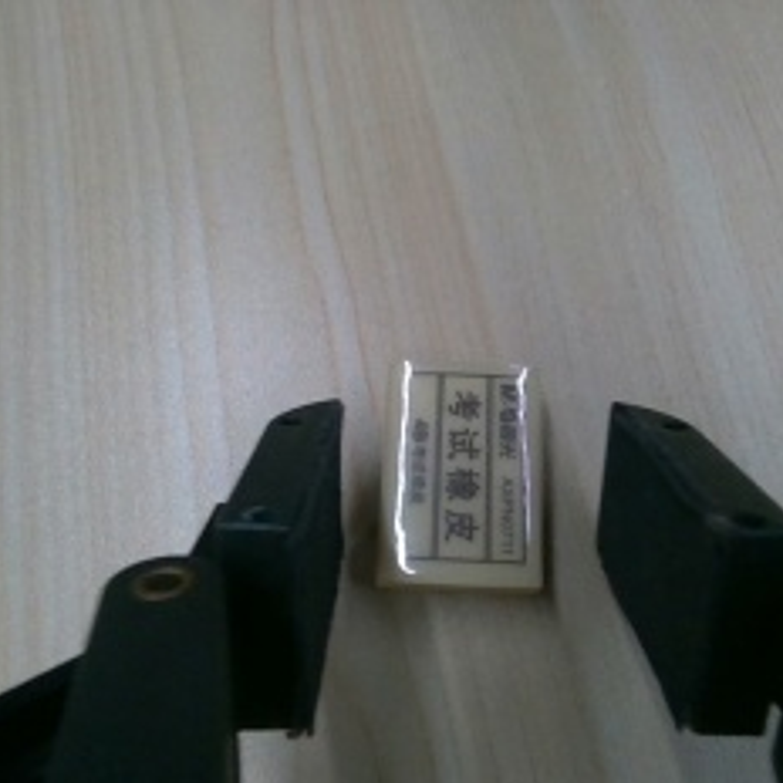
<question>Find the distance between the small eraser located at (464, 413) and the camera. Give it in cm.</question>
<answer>Looks like 10.5 cm.</answer>
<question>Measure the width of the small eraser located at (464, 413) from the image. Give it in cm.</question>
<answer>Looks like 2.1 cm.</answer>
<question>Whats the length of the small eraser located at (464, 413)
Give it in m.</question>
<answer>It's 0.032 m long.</answer>
